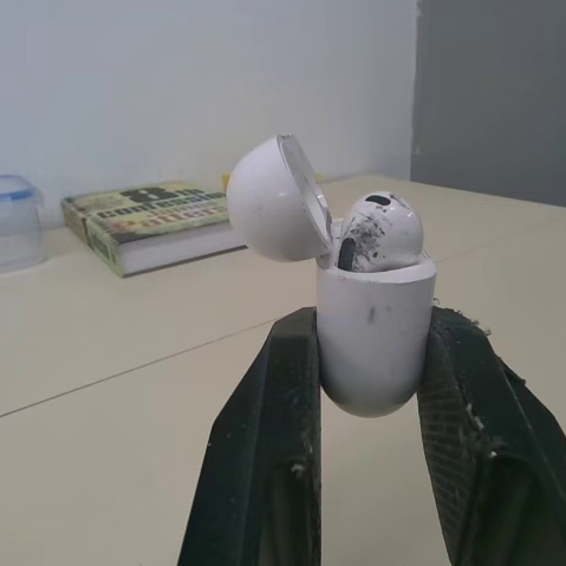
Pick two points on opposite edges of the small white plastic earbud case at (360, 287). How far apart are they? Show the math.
Real span: about 4.8 cm
Endpoints: (276, 137), (416, 386)
Apparent span = sqrt((416 - 276)^2 + (386 - 137)^2) = 286 px
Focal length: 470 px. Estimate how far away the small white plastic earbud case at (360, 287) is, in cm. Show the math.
Distance from the camera = focal length * real span / apparent span = 470 * 4.8 / 286 = 7.9 cm
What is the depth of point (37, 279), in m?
0.42
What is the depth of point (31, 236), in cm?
44.1
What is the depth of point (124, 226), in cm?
45.2
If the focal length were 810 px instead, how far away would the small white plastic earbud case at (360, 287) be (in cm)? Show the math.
Distance from the camera = focal length * real span / apparent span = 810 * 4.8 / 286 = 13.6 cm
